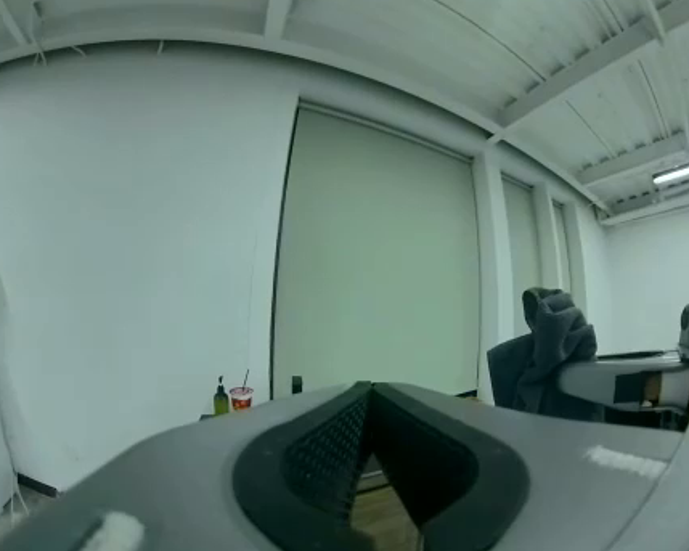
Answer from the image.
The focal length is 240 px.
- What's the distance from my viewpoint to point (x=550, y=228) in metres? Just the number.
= 2.00
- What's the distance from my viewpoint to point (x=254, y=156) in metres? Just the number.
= 1.12
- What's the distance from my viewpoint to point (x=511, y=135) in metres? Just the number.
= 1.62
